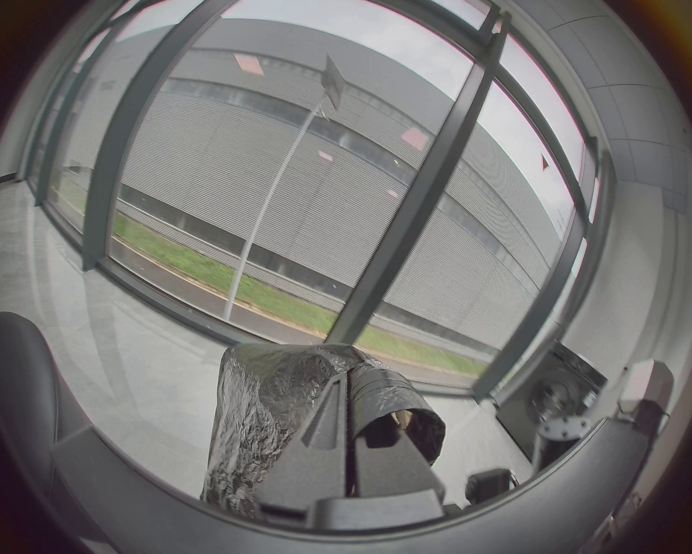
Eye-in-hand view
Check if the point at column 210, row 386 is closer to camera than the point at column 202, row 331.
Yes
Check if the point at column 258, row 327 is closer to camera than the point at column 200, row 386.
No
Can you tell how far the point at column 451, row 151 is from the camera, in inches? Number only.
23.6
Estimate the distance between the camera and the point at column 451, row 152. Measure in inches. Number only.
23.6
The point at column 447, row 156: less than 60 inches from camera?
Yes
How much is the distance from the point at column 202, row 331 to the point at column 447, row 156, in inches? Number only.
52.2
